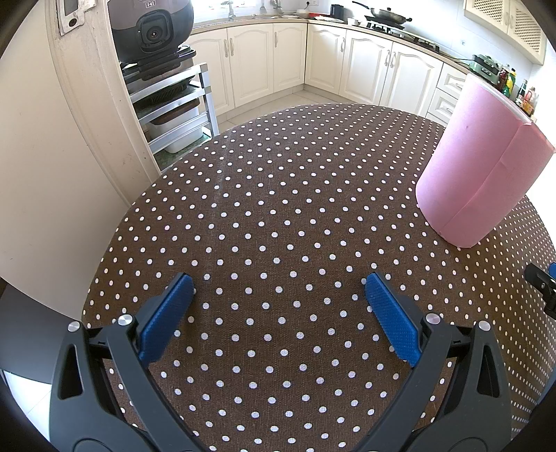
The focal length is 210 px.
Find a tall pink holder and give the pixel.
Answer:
(476, 167)

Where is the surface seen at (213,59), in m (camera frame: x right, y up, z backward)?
(-0.430, 0.995, -1.073)

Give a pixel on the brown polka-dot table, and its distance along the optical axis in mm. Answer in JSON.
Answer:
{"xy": [271, 216], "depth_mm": 139}

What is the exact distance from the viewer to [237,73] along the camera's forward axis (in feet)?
4.179

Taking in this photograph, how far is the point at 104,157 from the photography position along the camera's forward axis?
0.155 meters

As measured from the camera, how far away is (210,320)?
0.101m

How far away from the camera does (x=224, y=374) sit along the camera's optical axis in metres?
0.084

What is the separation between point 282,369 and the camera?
88mm

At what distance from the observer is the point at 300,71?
1.689 metres

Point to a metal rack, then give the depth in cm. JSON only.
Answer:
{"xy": [173, 104], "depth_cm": 54.7}

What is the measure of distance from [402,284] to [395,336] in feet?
0.158

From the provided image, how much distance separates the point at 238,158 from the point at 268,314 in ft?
0.391

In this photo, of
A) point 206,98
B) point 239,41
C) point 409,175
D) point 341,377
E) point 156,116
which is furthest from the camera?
point 239,41

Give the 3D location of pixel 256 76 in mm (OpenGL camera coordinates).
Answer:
(-180, 1067, -1409)

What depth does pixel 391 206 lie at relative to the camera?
0.148m

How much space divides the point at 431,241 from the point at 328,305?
0.094 m

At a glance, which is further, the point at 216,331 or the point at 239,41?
the point at 239,41

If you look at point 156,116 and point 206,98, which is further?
point 206,98

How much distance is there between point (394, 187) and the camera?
0.158m
